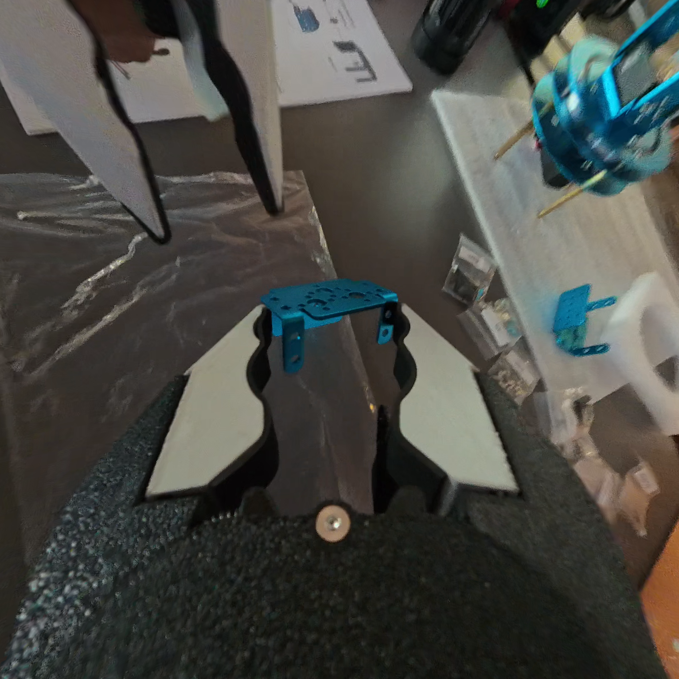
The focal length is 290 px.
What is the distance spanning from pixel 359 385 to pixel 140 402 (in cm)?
12.1

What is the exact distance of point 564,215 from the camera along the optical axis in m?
0.303

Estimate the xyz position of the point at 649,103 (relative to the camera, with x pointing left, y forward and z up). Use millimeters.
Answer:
(-215, 204, 164)

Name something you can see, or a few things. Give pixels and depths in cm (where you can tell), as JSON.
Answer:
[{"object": "clear plastic sheet", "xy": [100, 273]}, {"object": "dark worktop", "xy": [380, 198], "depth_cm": 22.9}]

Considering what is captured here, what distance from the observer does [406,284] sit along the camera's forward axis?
22.1 centimetres

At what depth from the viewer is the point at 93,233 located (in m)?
0.155

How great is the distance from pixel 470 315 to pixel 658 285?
0.236m

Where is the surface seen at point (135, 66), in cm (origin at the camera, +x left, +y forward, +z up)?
(12.9, 18.0, 17.2)

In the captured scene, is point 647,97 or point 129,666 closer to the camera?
point 129,666

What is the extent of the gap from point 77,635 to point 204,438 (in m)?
0.035

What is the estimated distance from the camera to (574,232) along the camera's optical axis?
0.303 m

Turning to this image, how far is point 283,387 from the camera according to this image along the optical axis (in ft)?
0.571

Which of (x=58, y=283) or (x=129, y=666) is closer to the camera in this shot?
(x=129, y=666)

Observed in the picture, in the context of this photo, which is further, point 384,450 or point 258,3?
point 384,450

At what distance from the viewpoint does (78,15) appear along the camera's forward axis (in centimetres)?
7.2

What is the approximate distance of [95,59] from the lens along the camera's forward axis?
76 mm

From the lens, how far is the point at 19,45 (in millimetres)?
68
